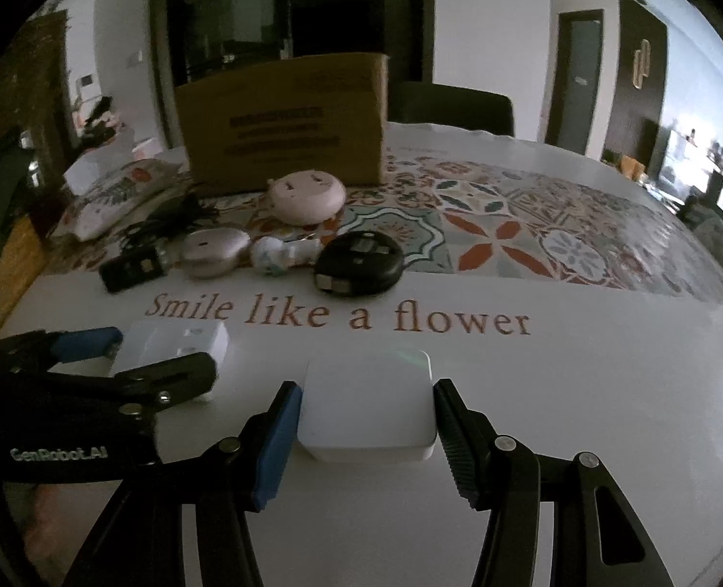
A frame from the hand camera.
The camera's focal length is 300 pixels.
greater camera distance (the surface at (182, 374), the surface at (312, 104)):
the surface at (312, 104)
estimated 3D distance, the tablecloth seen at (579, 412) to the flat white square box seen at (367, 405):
12.1 cm
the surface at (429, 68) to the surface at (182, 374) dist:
154.0 cm
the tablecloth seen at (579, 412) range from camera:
12.2 cm
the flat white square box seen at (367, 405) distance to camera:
10.4 cm
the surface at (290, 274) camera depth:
20.8 cm
